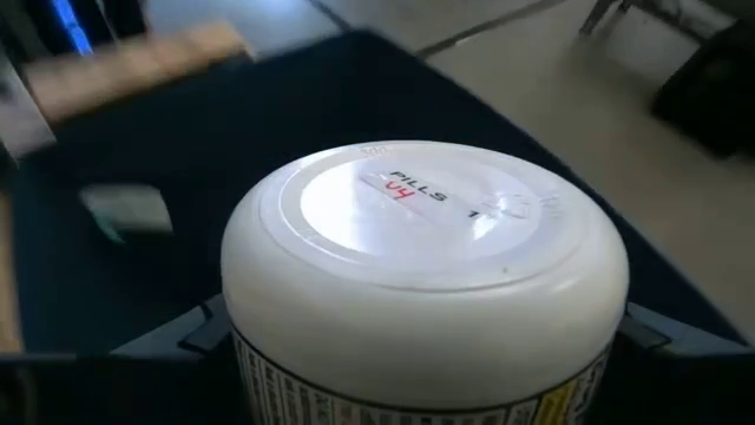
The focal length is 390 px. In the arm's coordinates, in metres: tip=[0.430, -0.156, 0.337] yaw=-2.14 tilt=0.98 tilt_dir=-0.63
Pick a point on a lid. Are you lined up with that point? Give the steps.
Lid: pixel (425, 224)
Where the gripper would land if lowered vertically: (412, 277)
Offset right in the picture ≈ -0.005 m (measured parallel to the ground, though from here the point appears right of the landing spot)
Offset up in the picture ≈ -0.012 m (measured parallel to the ground, though from here the point appears above the landing spot)
Picture right, in the arm's axes = (cos(yaw), sin(yaw)) = (cos(-2.14), sin(-2.14)) = (-0.539, -0.842)
Picture up, in the arm's axes = (-sin(yaw), cos(yaw)) = (0.842, -0.539)
Move = offset right × picture right + offset up × picture up = -0.005 × (-0.539, -0.842) + (-0.012) × (0.842, -0.539) = (-0.007, 0.011) m
Target = tip + move = (0.430, -0.156) + (-0.007, 0.011) = (0.423, -0.145) m
Distance to move = √((-0.007)² + 0.011²) = 0.013 m
Lined up (within 0.02 m)? 0.013 < 0.02, so yes
